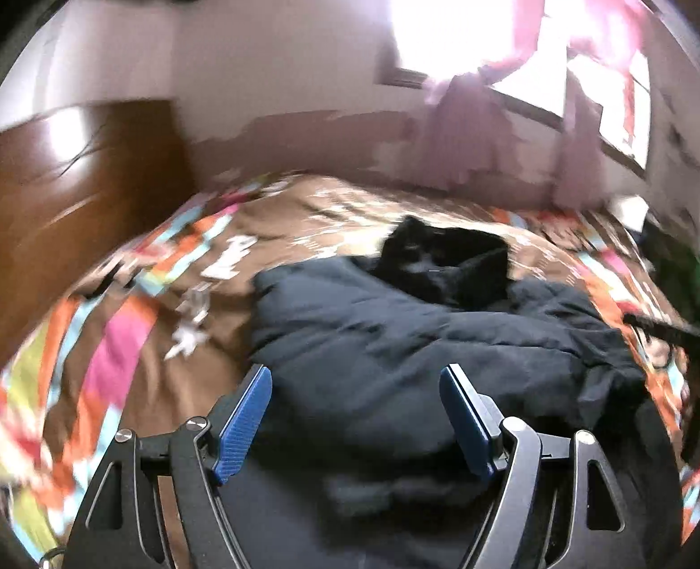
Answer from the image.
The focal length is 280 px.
From the camera, the point at <508, 347> is more distant than the point at <362, 530> by 6.5 cm.
The distance between the lens and the point at <320, 509> is 13.0 cm.
Measured in 3D, the distance from the point at <508, 347> to the point at <362, 530> is 17.0 cm.
Of the point at <542, 168> and the point at <323, 414>, the one with the larger depth is the point at <542, 168>.
The vector from the point at <542, 168> to the point at <323, 414> has a length of 136.7 cm.
